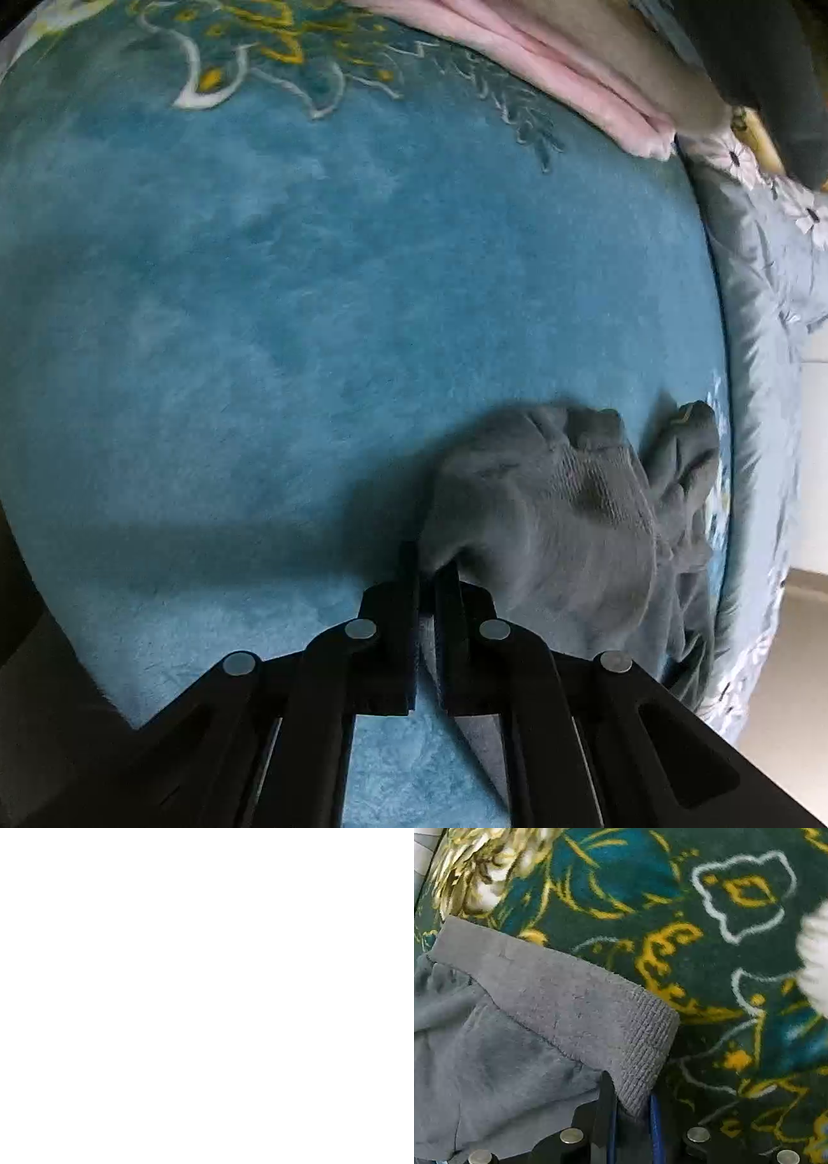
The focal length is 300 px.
Hey, which is nearer the camera, point (517, 885) or the grey garment at (544, 1029)? Answer: the grey garment at (544, 1029)
Estimate the camera's range to point (823, 1144). Answer: about 11.4 centimeters
Need depth of point (728, 948) from the camera. Answer: about 14.0 centimeters
In the actual world, point (566, 1031) is how far from the grey garment at (544, 1029)? Answer: about 1.7 centimeters
In this picture, how far from the camera is point (647, 894)? Answer: about 16.1 centimeters
how far apart point (728, 948) and point (517, 885) Answer: about 17.0 centimeters
